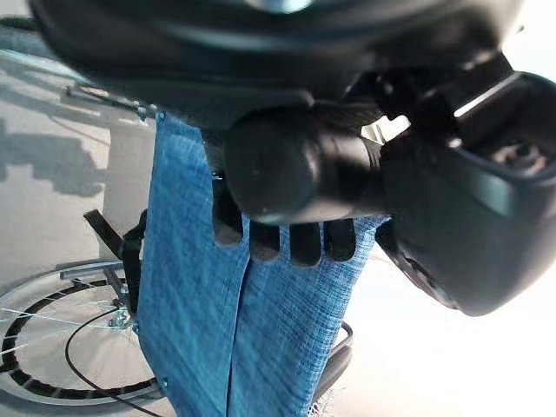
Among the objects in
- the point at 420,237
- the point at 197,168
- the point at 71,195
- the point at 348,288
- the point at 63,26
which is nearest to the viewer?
the point at 63,26

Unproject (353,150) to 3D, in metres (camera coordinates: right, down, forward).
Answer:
(0.017, -0.018, 0.072)

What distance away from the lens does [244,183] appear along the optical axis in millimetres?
71

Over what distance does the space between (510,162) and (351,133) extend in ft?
0.128

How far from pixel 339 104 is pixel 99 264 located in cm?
88.9

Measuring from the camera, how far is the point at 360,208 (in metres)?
0.080

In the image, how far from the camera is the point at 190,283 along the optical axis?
12.74 inches

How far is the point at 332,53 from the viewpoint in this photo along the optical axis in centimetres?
4.7

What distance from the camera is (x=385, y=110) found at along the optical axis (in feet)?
0.208

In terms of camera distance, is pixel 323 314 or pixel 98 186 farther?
pixel 98 186

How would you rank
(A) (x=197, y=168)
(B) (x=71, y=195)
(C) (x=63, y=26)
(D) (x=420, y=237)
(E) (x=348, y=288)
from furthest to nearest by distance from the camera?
(B) (x=71, y=195) → (A) (x=197, y=168) → (E) (x=348, y=288) → (D) (x=420, y=237) → (C) (x=63, y=26)

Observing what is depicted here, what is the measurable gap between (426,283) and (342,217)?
0.030 meters

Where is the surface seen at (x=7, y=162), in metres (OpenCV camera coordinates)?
(-0.640, -0.126, 0.583)

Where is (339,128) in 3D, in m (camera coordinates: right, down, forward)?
(0.013, -0.024, 0.071)

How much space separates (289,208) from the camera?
2.53 inches

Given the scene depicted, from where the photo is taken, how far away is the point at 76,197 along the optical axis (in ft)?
2.244

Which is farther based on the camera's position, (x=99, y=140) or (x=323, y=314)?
(x=99, y=140)

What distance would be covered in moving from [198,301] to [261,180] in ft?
0.947

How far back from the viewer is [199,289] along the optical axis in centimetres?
31.2

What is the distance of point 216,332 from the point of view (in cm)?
29.1

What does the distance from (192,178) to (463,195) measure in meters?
0.325

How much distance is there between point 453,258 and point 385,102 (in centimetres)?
3.9

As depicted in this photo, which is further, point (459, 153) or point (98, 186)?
point (98, 186)
